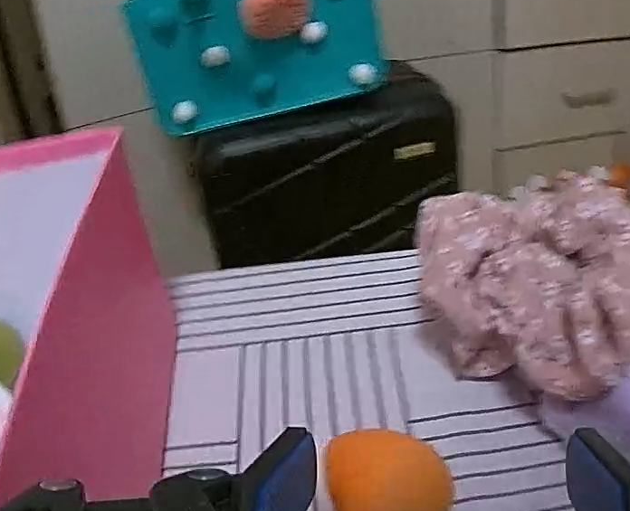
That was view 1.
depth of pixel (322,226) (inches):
35
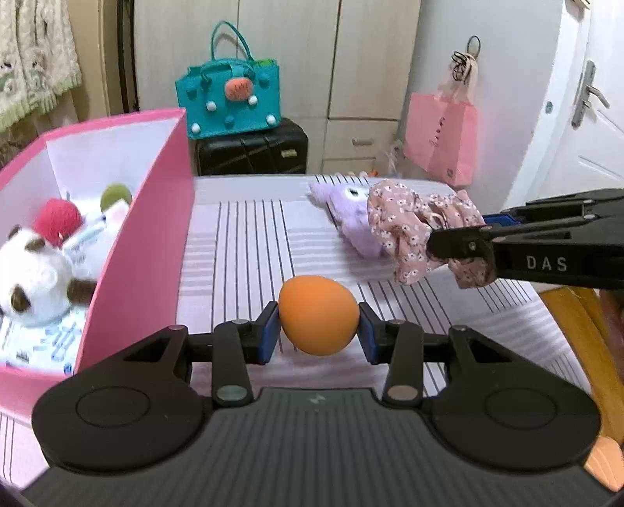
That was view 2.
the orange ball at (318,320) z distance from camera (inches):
5
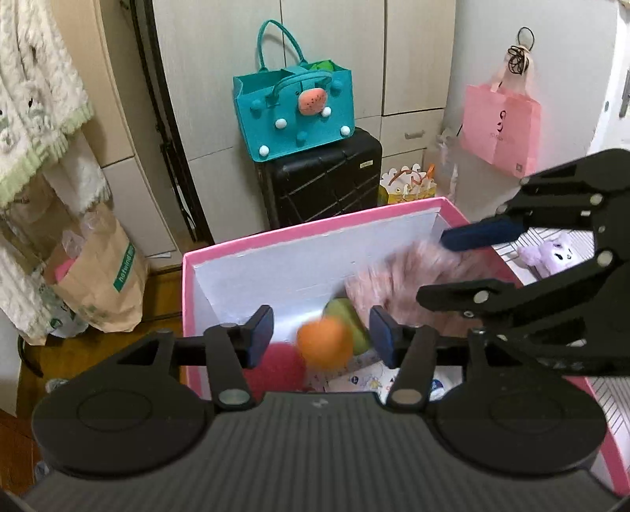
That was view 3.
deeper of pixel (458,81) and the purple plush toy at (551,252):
pixel (458,81)
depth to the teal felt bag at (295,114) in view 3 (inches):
26
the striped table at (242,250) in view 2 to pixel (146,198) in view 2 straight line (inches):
5
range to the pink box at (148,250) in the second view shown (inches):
6
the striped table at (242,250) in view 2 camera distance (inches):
11
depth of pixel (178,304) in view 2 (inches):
8
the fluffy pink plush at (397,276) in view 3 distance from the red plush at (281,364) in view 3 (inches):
4
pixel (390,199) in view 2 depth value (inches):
8
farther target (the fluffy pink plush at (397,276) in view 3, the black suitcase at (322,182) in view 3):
black suitcase
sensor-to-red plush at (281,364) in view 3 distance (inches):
8
